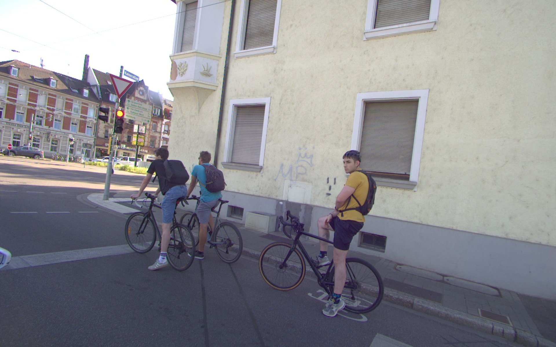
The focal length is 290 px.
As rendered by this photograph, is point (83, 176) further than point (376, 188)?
Yes

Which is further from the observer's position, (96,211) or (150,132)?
(150,132)

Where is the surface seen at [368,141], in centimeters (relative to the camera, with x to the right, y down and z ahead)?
(213, -90, 682)

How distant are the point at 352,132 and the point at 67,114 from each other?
194 feet

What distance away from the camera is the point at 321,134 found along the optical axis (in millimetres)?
7272

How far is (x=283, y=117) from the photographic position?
7841mm

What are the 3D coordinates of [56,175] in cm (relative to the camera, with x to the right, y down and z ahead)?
(-1346, -36, 1725)

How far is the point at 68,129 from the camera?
166 feet

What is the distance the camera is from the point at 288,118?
776cm

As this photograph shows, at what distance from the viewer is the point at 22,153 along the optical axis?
3780 cm

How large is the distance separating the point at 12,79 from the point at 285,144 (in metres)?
55.7

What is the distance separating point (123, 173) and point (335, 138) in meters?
27.0

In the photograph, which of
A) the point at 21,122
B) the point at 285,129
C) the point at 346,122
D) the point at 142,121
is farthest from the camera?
the point at 21,122

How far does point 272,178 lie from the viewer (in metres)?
7.97

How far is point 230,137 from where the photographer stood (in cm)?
888

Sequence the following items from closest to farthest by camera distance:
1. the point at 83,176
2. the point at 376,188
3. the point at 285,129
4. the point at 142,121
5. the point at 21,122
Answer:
the point at 376,188, the point at 285,129, the point at 142,121, the point at 83,176, the point at 21,122

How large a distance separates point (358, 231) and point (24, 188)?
1251 centimetres

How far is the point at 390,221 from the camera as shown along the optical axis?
6.24 metres

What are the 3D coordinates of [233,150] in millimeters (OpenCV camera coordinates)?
(-1441, -918, 8934)

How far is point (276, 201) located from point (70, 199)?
7284 millimetres

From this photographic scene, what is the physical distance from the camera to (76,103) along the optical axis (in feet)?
169

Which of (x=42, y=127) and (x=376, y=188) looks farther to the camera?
(x=42, y=127)

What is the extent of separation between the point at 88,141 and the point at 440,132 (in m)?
61.8
